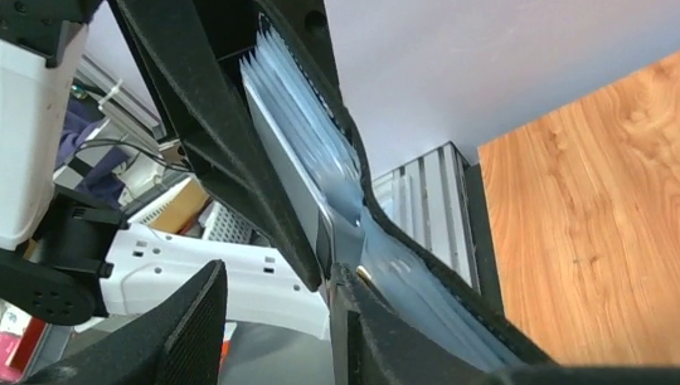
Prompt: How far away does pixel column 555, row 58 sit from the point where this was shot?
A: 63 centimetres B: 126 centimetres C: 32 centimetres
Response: A: 63 centimetres

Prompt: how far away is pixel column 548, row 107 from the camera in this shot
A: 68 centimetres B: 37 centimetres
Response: A: 68 centimetres

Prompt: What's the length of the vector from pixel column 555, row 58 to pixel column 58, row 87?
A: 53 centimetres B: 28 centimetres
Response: A: 53 centimetres

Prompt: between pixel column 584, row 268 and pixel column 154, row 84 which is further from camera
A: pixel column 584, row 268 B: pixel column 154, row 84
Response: A: pixel column 584, row 268

